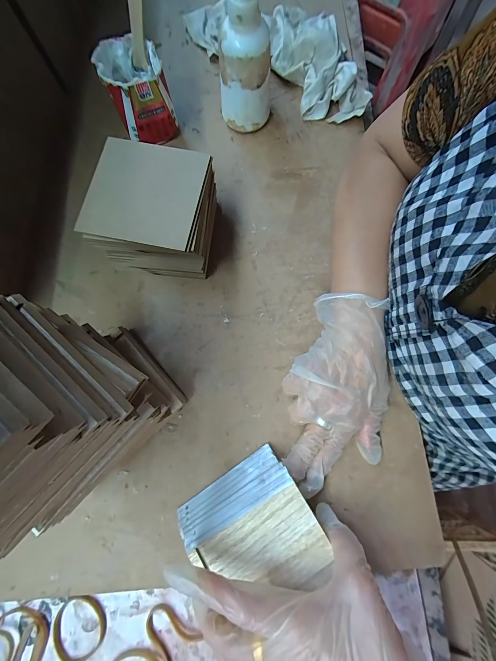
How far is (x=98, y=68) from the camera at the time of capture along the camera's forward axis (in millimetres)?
273

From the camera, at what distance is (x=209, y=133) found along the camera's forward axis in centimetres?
35.5

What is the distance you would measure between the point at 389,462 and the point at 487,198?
242 mm

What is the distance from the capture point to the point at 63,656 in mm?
237

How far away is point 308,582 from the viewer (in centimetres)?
21.7

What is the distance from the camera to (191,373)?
293 millimetres

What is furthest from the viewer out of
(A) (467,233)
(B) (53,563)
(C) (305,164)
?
(C) (305,164)

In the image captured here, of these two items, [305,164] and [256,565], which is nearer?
[256,565]

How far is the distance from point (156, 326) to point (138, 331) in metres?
0.021

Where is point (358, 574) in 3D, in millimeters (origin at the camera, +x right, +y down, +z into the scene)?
(81, 180, 196)

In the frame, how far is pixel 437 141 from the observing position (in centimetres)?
21.7

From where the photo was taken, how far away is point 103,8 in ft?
1.323

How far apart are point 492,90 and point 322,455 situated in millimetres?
303

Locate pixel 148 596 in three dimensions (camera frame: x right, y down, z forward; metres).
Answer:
(-0.093, 0.247, 0.247)

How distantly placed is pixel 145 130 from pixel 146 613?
19.96 inches

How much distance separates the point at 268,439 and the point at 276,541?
0.084m

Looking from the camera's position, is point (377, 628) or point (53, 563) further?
point (53, 563)

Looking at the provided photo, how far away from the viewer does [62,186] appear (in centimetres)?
34.9

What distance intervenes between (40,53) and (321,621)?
62.1cm

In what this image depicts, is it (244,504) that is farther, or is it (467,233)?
(244,504)

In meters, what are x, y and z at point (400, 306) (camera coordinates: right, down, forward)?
(0.127, -0.020, 0.222)

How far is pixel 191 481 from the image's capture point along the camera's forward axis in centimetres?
26.8

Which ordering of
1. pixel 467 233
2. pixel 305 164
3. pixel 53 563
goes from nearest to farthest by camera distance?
pixel 467 233, pixel 53 563, pixel 305 164
